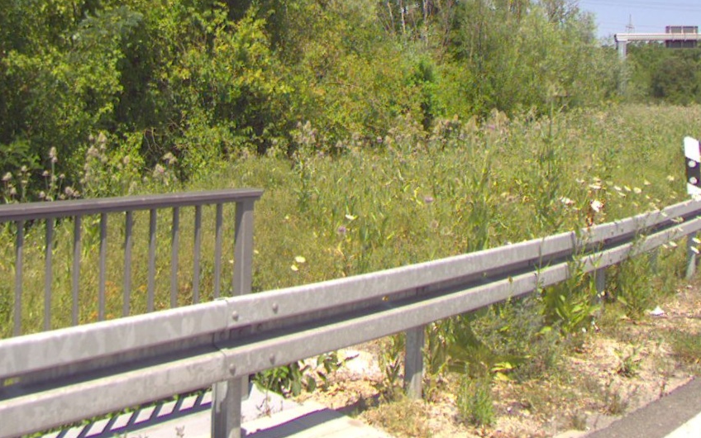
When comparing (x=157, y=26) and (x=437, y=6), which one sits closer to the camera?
(x=157, y=26)

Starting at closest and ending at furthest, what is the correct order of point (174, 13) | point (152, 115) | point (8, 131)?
point (8, 131)
point (152, 115)
point (174, 13)

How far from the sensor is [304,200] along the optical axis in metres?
9.60

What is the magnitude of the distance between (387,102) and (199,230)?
39.6 feet

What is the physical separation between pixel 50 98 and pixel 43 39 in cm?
207

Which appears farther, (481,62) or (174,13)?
(481,62)

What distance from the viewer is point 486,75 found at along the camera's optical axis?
104 feet

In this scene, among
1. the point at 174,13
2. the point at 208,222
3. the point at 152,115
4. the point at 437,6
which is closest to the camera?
the point at 208,222

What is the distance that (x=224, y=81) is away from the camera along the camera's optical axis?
14.7 meters

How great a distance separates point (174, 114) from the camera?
16.3 metres

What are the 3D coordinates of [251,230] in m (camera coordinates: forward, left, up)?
(8.76, 1.05, -0.13)

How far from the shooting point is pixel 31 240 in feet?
31.3

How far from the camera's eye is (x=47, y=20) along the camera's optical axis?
42.3 ft

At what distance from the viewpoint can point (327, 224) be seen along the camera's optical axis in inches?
344

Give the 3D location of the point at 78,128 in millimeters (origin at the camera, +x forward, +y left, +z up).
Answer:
(11280, 3877, 1206)

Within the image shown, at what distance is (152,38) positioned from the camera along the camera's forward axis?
15.8 m

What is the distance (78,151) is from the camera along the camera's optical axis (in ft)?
36.8

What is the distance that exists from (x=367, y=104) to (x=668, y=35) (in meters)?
66.1

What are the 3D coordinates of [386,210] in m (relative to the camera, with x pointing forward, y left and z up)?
(8.51, -0.34, 0.09)

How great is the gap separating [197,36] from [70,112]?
17.1ft

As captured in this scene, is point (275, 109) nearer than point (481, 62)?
Yes

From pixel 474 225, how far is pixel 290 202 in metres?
2.33

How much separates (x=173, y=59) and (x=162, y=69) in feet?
1.17
